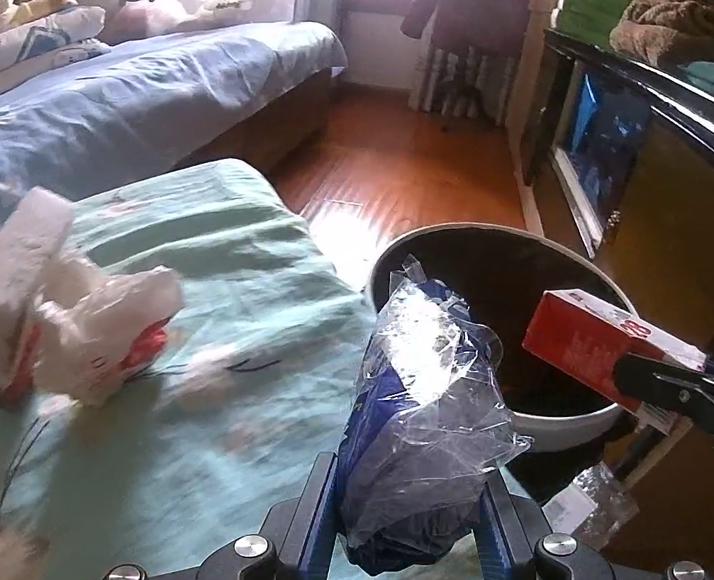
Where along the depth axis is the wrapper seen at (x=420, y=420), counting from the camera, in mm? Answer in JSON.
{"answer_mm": 100}

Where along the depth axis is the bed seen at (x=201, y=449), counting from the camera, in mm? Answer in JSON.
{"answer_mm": 200}

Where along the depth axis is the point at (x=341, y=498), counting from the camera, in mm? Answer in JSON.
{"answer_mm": 100}

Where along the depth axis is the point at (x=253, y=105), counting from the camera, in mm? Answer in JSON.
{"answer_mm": 1129}

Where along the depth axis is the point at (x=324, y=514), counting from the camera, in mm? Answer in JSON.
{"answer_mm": 89}

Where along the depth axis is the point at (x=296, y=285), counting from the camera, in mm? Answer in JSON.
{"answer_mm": 292}

